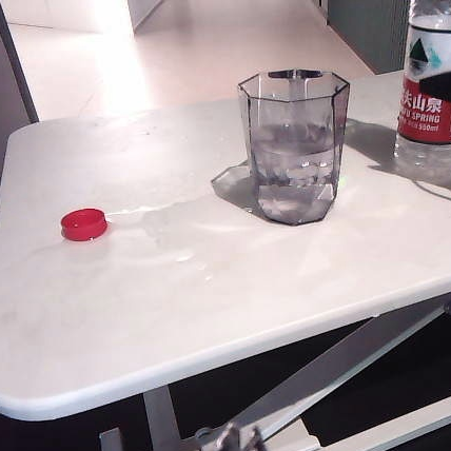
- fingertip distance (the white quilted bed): Not in the image
